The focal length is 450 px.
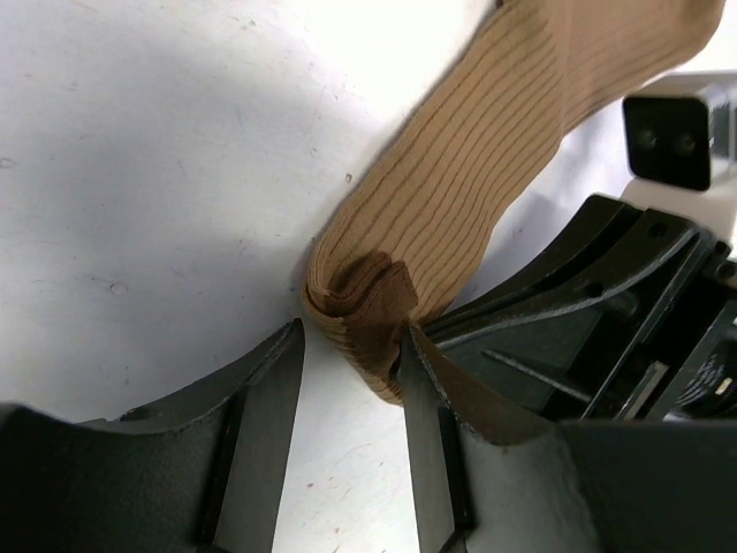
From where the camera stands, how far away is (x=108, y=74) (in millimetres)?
94

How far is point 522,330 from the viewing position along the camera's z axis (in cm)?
17.1

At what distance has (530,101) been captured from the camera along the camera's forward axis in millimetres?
174

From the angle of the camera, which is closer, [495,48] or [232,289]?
[232,289]

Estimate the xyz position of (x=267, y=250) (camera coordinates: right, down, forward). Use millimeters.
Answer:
(-30, -9, 135)

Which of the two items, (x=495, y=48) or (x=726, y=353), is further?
(x=726, y=353)

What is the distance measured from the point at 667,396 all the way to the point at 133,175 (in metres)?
0.193

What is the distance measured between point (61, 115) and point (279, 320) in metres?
0.080

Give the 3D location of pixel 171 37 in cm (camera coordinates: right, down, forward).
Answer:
(-4.3, -5.4, 9.9)

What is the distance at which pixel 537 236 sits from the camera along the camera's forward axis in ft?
0.814

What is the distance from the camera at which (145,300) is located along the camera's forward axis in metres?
0.115

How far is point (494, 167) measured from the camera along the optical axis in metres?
0.180

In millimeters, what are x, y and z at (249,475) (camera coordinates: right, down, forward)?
(-22, 37, 84)

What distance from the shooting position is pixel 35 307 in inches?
3.90

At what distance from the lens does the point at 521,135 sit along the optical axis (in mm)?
180

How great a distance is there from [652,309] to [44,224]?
0.190 m

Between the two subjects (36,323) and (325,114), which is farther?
(325,114)

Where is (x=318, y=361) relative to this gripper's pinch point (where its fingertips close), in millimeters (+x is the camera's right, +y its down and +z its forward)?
(-12, 12, 16)

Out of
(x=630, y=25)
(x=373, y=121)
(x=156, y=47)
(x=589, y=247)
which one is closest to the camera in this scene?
(x=156, y=47)

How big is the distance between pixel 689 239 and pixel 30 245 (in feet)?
0.654

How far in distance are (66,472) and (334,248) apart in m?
0.110

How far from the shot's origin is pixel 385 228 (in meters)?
0.153

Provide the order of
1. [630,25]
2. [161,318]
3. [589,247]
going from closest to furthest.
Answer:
[161,318], [589,247], [630,25]

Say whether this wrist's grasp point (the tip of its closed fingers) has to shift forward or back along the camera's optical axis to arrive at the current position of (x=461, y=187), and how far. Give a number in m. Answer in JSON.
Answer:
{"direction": "forward", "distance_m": 0.021}

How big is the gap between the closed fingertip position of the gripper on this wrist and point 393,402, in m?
0.050

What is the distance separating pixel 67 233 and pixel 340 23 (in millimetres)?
89

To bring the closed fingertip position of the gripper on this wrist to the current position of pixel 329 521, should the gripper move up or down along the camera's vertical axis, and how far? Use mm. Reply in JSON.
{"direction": "down", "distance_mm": 94}
